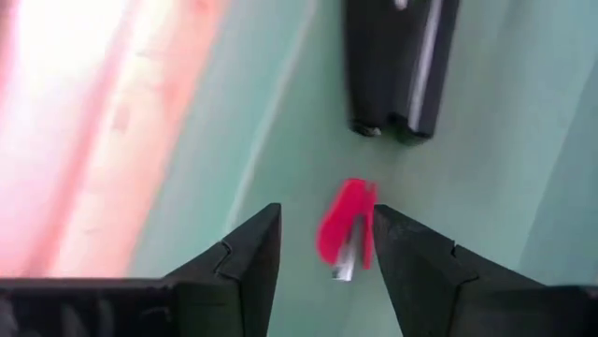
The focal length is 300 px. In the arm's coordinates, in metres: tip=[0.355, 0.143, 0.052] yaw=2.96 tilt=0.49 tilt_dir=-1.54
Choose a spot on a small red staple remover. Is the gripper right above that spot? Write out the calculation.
Small red staple remover: pixel (345, 227)
Where the gripper would land: (331, 220)
Offset right in the image ≈ 0.007 m
Offset up in the image ≈ -0.004 m
Image right, in the arm's axes = (cos(yaw), sin(yaw)) = (cos(2.96), sin(2.96)) = (-0.984, 0.181)
Image up, in the arm's axes = (-sin(yaw), cos(yaw)) = (-0.181, -0.984)
Move = offset right × image right + offset up × image up = 0.007 × (-0.984, 0.181) + (-0.004) × (-0.181, -0.984) = (-0.006, 0.005) m
New position = tip + move = (0.355, 0.143) + (-0.006, 0.005) = (0.349, 0.148) m
Length of the move = √((-0.006)² + 0.005²) = 0.008 m
Lined up (within 0.02 m)? 0.008 < 0.02, so yes
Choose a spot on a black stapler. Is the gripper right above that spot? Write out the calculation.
Black stapler: pixel (400, 65)
Where the gripper would land: (331, 220)
Offset right in the image ≈ 0.030 m
Offset up in the image ≈ 0.062 m
Image right, in the arm's axes = (cos(yaw), sin(yaw)) = (cos(2.96), sin(2.96)) = (-0.984, 0.181)
Image up, in the arm's axes = (-sin(yaw), cos(yaw)) = (-0.181, -0.984)
Move = offset right × image right + offset up × image up = 0.030 × (-0.984, 0.181) + 0.062 × (-0.181, -0.984) = (-0.041, -0.056) m
New position = tip + move = (0.355, 0.143) + (-0.041, -0.056) = (0.314, 0.087) m
Length of the move = √((-0.041)² + (-0.056)²) = 0.069 m
Lined up (within 0.02 m)? 0.069 ≥ 0.02, so no
